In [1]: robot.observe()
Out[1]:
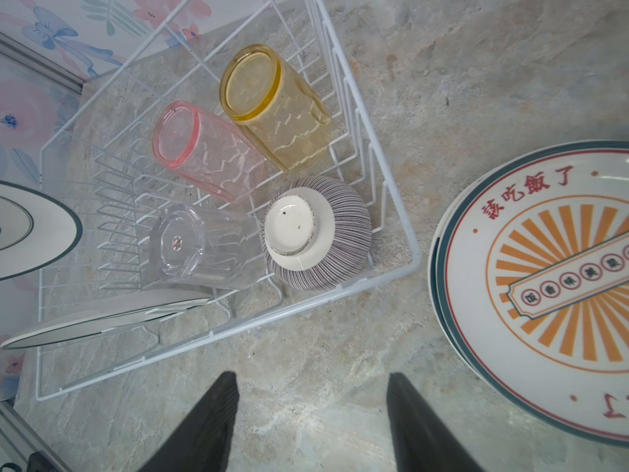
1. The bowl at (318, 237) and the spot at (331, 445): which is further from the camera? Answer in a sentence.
It would be the spot at (331, 445).
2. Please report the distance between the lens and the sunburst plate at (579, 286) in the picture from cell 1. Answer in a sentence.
It's roughly 17.9 centimetres from the lens.
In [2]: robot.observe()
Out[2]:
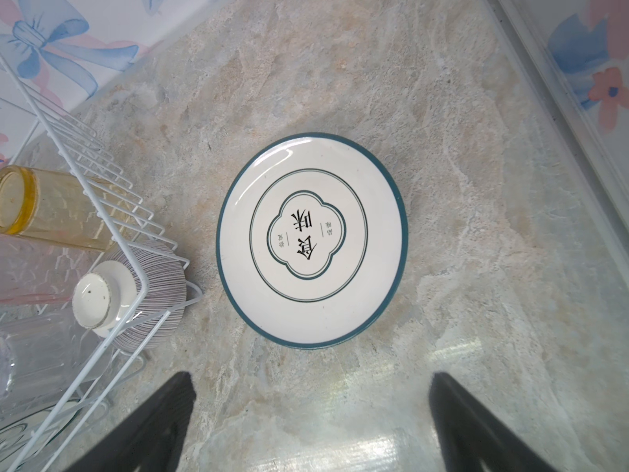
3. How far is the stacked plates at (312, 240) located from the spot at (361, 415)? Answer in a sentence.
It's about 15.7 centimetres.
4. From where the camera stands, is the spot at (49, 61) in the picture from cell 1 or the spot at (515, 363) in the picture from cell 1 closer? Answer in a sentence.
Pretty sure it's the spot at (515, 363) in the picture from cell 1.
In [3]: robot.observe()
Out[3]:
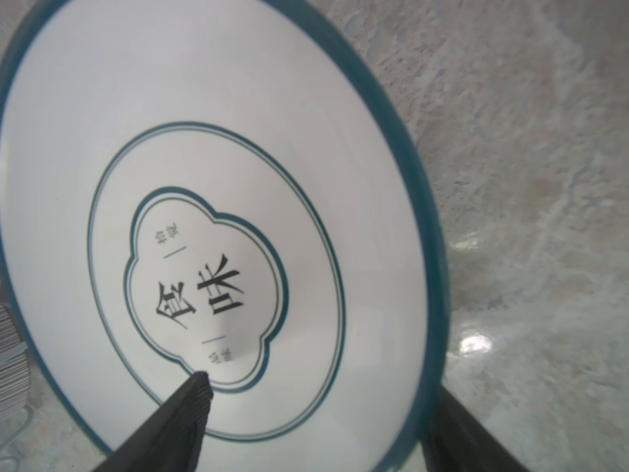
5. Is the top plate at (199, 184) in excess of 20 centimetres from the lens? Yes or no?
no
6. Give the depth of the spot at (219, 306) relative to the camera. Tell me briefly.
Depth: 10.6 centimetres.
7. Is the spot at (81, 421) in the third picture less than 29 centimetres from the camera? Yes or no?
yes
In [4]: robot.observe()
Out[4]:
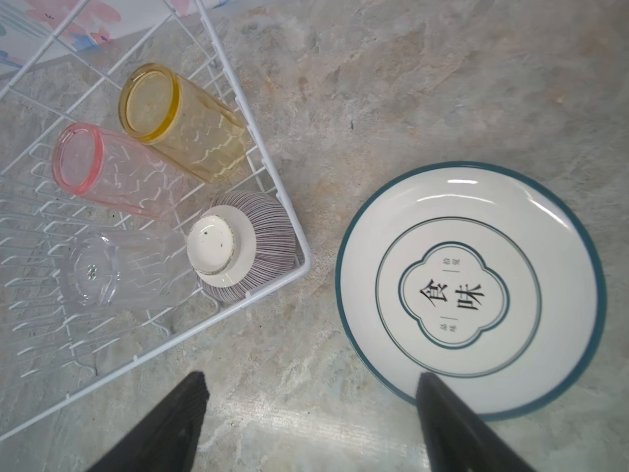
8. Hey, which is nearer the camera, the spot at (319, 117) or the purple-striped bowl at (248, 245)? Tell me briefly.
Closer: the purple-striped bowl at (248, 245)
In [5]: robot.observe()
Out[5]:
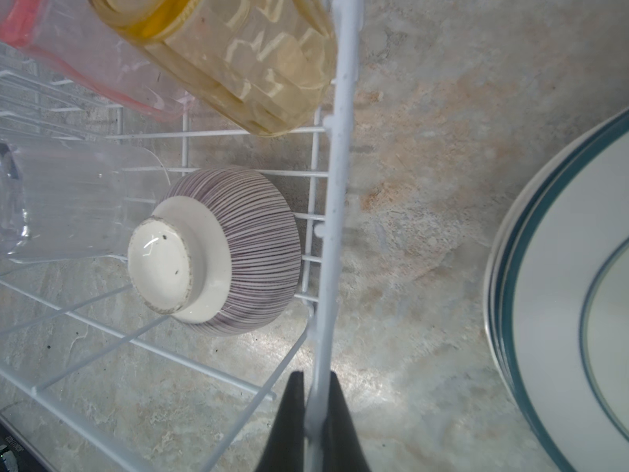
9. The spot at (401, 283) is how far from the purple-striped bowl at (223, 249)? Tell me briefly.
11.2 centimetres or so.
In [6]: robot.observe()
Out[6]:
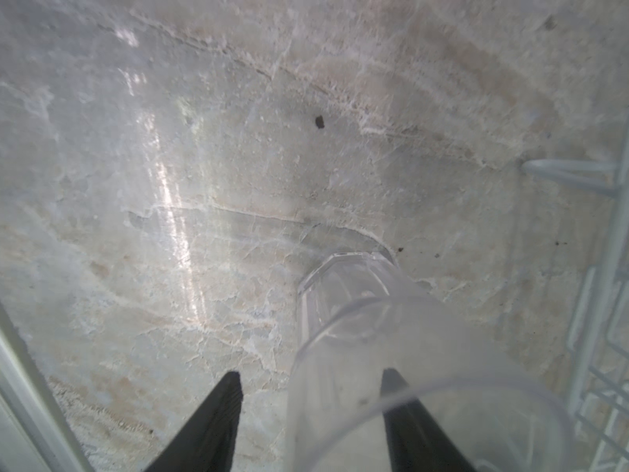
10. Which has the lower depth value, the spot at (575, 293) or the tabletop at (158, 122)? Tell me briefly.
The tabletop at (158, 122), it seems.
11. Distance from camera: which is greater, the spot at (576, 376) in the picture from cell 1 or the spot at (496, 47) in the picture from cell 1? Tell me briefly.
Probably the spot at (496, 47) in the picture from cell 1.
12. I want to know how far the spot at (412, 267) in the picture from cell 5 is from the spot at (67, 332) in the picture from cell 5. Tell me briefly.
Around 42.5 centimetres, point to point.
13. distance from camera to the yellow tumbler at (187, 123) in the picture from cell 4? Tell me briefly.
About 22.2 centimetres from the camera.
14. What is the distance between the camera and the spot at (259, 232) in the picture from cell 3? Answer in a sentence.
The depth is 9.6 centimetres.
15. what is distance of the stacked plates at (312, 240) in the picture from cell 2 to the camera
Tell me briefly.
Around 24.1 centimetres.
